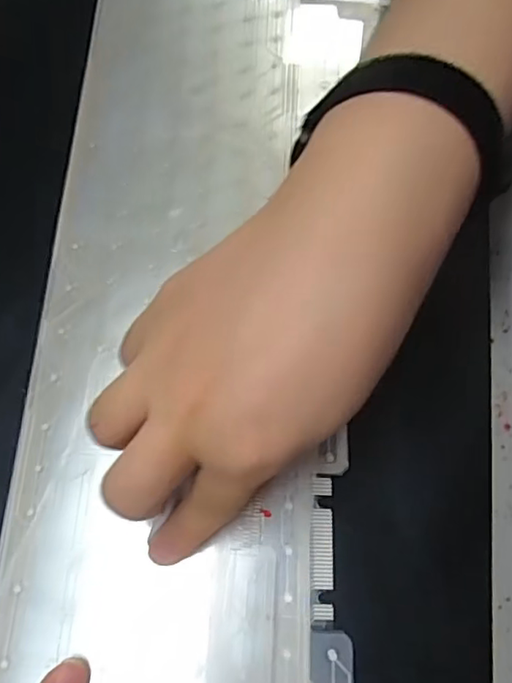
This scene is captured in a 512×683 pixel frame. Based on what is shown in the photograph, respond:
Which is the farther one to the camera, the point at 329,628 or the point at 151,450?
the point at 329,628

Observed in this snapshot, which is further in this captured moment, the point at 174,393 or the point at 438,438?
the point at 438,438

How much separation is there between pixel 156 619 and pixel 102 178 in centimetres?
21.5

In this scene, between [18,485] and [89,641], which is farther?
[18,485]

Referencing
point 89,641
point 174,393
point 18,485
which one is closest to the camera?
point 174,393

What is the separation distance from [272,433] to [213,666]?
108mm

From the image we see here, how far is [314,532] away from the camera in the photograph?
24.1cm

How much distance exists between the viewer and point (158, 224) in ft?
0.991

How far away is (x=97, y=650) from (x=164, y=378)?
0.387 ft

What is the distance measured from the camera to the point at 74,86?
0.469 metres

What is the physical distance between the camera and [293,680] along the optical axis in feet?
0.716

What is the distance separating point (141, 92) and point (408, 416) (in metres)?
0.224

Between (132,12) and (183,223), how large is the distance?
0.467 ft

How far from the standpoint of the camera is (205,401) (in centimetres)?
18.3

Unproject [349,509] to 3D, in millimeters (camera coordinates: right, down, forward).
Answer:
(40, 73, 246)

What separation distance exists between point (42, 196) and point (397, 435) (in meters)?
0.443

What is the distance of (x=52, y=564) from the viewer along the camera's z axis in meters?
0.233

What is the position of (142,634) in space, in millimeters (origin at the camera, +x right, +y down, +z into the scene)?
(-45, 117, 223)

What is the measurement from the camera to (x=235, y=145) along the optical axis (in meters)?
0.323

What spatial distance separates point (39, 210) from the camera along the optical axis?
22.66 inches

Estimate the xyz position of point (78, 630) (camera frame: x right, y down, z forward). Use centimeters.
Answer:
(-7.1, 11.5, 22.3)

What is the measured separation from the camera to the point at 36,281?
0.638 meters

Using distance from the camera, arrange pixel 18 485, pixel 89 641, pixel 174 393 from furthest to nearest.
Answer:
1. pixel 18 485
2. pixel 89 641
3. pixel 174 393
